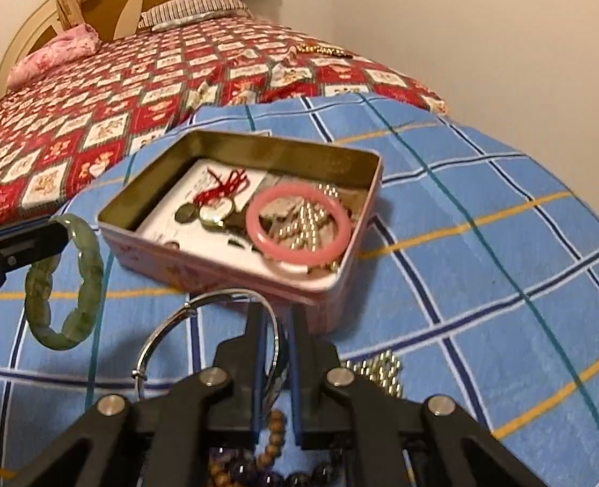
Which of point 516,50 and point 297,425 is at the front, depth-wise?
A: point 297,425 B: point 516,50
A
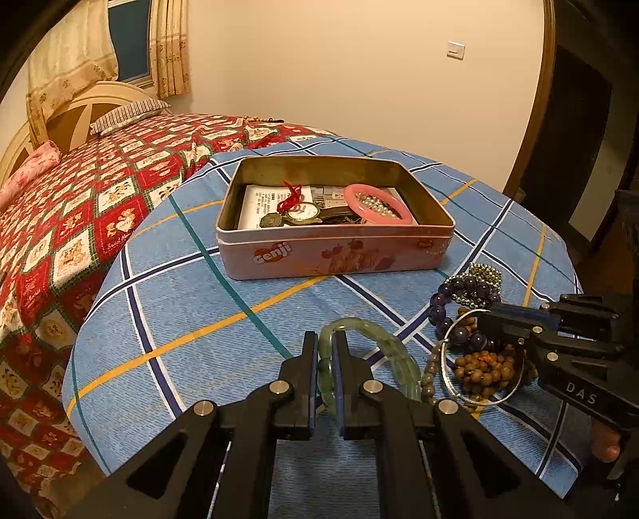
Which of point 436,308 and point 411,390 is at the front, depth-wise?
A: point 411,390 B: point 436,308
A
